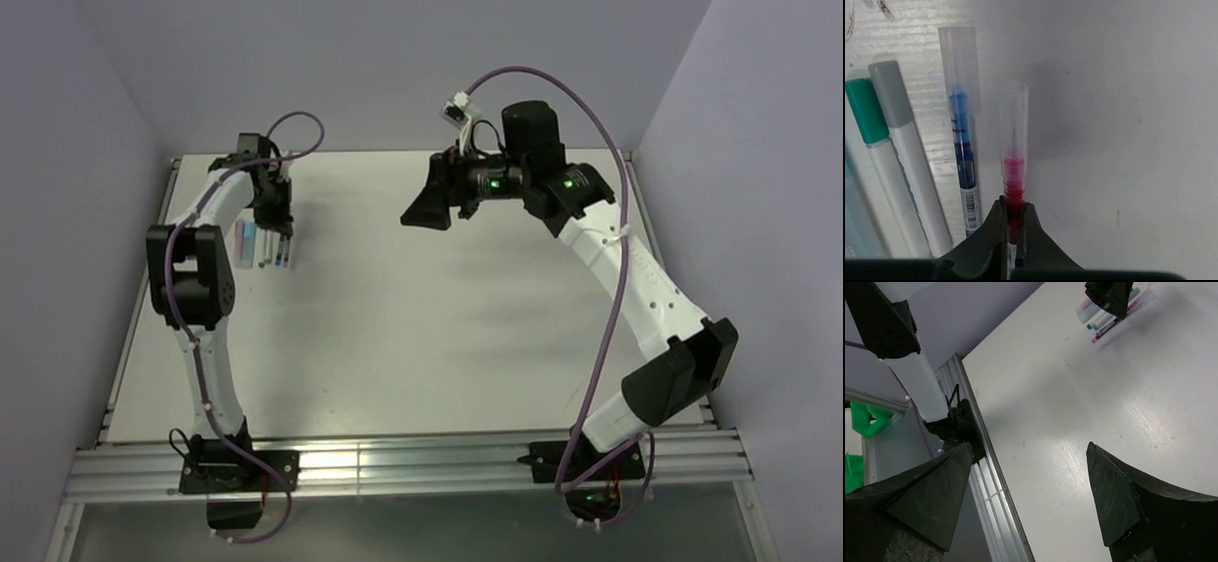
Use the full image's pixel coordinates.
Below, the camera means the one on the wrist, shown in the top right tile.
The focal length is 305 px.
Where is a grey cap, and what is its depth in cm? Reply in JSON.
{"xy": [887, 94], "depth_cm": 14.8}
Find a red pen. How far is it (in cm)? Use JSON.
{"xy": [1013, 178], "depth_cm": 13.0}
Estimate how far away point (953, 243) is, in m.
0.201
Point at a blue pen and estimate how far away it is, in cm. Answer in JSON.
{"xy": [965, 152], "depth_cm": 16.6}
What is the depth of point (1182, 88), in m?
0.174
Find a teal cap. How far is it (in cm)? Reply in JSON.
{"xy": [864, 109], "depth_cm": 14.7}
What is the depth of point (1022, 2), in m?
0.143
